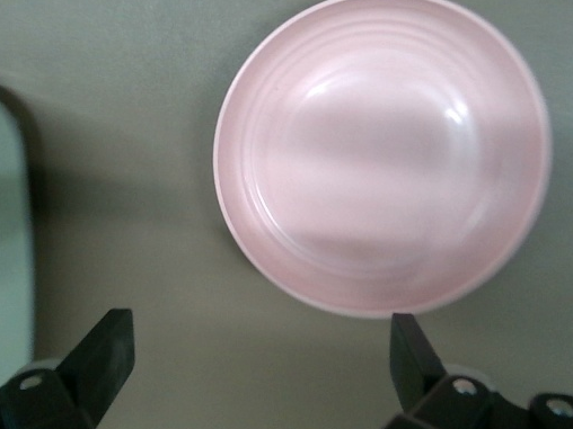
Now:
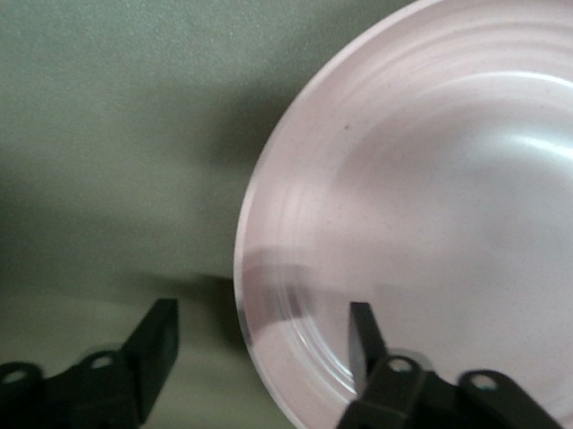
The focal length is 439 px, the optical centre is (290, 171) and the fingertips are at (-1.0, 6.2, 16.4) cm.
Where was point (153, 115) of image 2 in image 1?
[165, 91]
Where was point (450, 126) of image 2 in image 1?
[337, 84]
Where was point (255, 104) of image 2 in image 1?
[222, 79]
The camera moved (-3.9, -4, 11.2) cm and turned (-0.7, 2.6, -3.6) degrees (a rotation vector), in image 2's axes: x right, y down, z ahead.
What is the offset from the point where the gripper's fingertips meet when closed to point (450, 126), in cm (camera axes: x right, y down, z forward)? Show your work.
Match in image 1: (337, 84)
Lens distortion: small
Without the rotation = (337, 84) rotated by (0.7, -2.6, 3.6) degrees = (323, 81)
Disparity in x = 323 - 450 = -127 px
Pixels from centre = 323 - 290 = 33 px
Depth = (focal length * move right - pixels from centre * move ahead) / disparity = (439 * (-3.9) - 33 * 11.2) / (-127) = (-1712.1 - 369.6) / (-127) = -2081.7 / (-127) = 16.4 cm
Right of the camera = (x - centre x) * depth / focal length = (450 - 290) * 16.4 / 439 = 6.0 cm
Down from the camera = (y - centre y) * depth / focal length = (126 - 171) * 16.4 / 439 = -1.7 cm
From the fingertips = (right, down, depth) - fingertips = (6.0, -1.7, 16.4) - (-1.0, 6.2, 16.4) = (7.0, -7.9, 0.0) cm
Between the fingers? no
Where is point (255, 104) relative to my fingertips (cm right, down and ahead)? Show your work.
Match in image 1: (222, 79)
Lens distortion: small
Without the rotation = (222, 79) rotated by (0.7, -2.6, 3.6) degrees = (207, 68)
Disparity in x = 207 - 255 = -48 px
Pixels from centre = 207 - 290 = -83 px
Depth = (focal length * move right - pixels from centre * move ahead) / disparity = (439 * (-3.9) - (-83) * 11.2) / (-48) = (-1712.1 - (-929.6)) / (-48) = -782.5 / (-48) = 16.3 cm
Right of the camera = (x - centre x) * depth / focal length = (255 - 290) * 16.3 / 439 = -1.3 cm
Down from the camera = (y - centre y) * depth / focal length = (104 - 171) * 16.3 / 439 = -2.5 cm
From the fingertips = (right, down, depth) - fingertips = (-1.3, -2.5, 16.3) - (-1.0, 6.2, 16.4) = (-0.3, -8.7, -0.1) cm
Between the fingers? no
